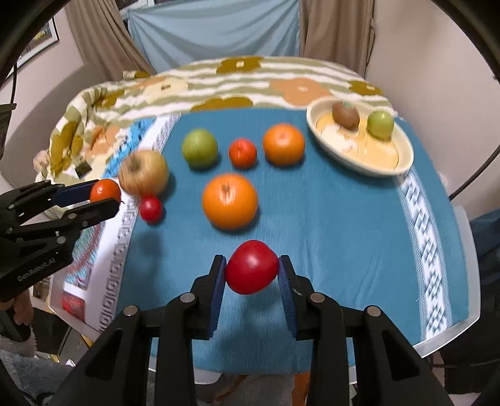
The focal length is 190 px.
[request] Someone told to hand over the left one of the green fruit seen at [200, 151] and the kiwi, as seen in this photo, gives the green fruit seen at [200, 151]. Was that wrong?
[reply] no
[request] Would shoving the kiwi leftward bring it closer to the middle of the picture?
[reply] yes
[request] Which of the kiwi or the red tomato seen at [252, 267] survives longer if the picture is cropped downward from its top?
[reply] the red tomato
